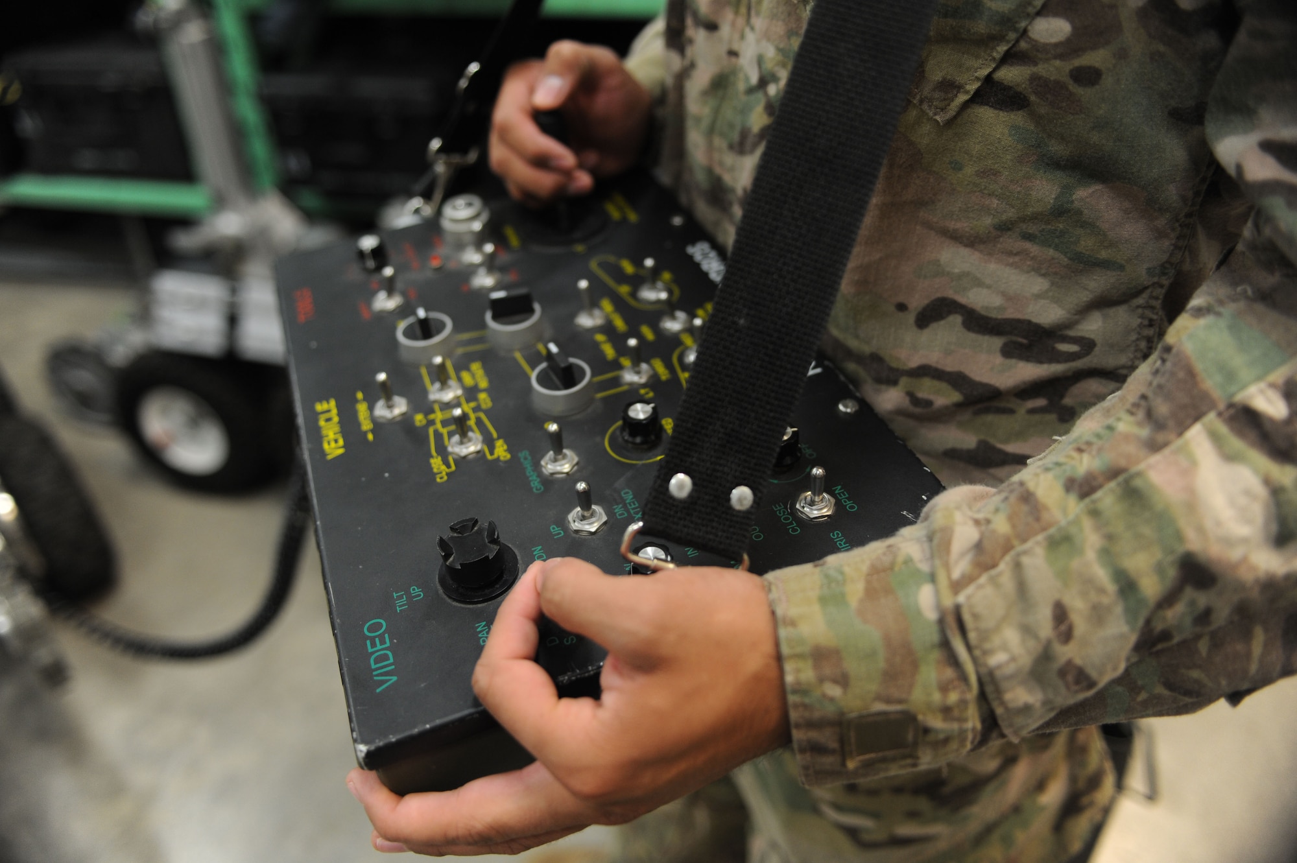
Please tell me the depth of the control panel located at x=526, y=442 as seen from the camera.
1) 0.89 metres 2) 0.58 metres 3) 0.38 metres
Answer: 2) 0.58 metres
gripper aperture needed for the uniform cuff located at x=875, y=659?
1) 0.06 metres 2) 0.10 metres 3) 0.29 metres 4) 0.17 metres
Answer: 2) 0.10 metres
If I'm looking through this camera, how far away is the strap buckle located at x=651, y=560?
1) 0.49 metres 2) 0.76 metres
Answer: 1) 0.49 metres
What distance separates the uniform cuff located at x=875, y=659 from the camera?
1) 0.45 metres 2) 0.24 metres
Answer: 1) 0.45 metres
